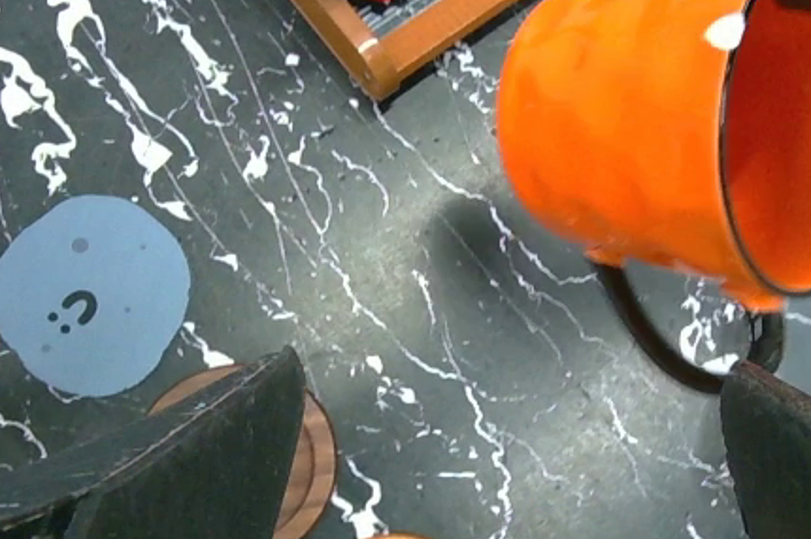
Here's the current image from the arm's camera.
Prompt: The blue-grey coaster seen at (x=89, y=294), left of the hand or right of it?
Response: Left, no doubt.

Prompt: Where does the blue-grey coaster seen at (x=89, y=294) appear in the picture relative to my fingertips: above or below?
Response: The blue-grey coaster seen at (x=89, y=294) appears above the fingertips in the picture.

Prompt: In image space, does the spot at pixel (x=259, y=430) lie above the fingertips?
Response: No.

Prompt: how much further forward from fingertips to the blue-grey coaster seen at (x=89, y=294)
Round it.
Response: About 12 centimeters, forward only.

